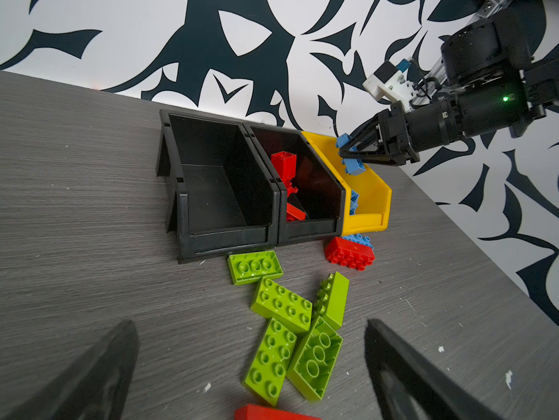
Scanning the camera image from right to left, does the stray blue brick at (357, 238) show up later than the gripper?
No
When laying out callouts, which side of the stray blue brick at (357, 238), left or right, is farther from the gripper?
Right
